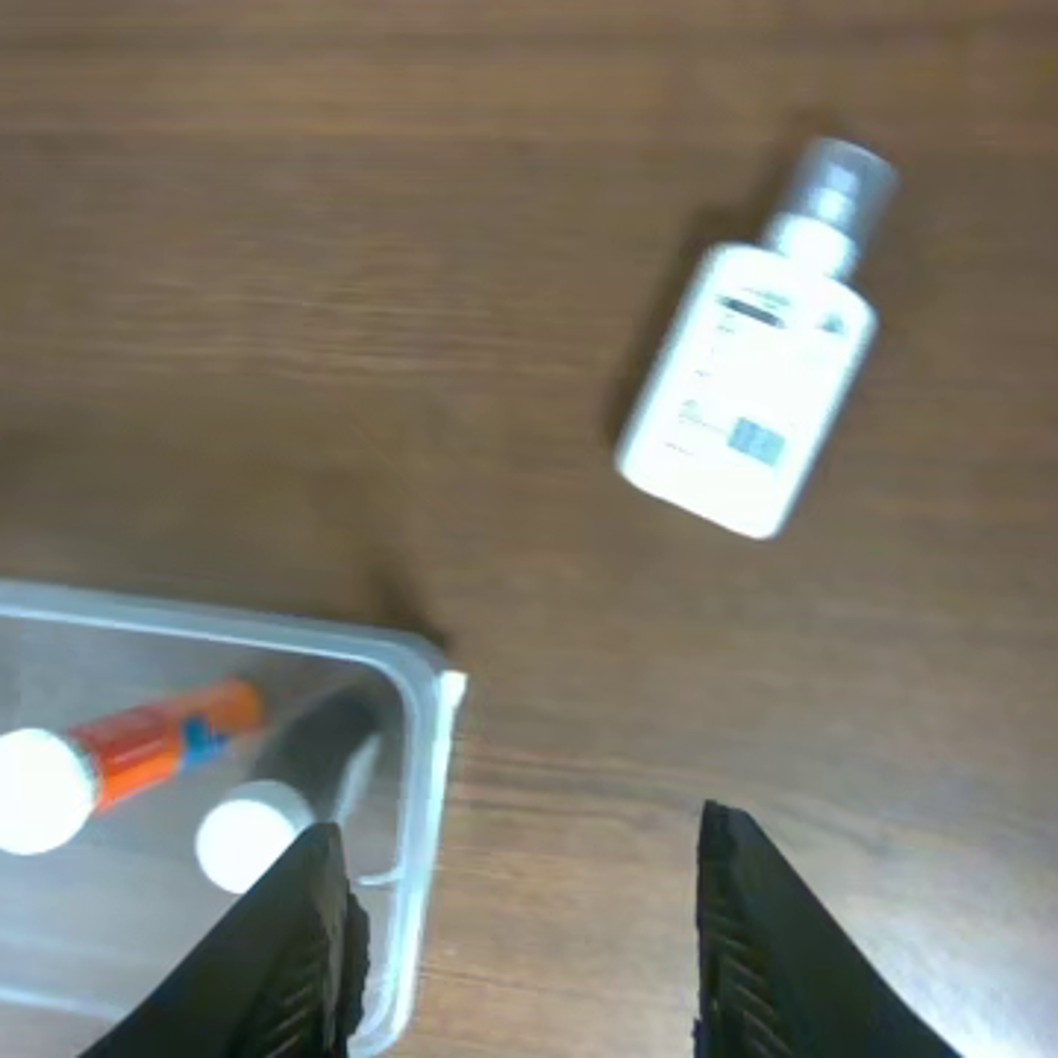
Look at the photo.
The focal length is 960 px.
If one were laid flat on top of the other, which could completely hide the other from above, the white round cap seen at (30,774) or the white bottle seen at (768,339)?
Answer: the white bottle
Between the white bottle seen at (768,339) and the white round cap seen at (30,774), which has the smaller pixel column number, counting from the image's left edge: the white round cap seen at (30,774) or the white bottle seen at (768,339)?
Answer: the white round cap
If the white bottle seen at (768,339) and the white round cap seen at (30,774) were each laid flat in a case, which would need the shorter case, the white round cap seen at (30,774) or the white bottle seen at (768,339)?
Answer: the white round cap
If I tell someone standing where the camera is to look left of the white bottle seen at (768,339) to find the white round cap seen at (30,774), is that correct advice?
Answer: yes
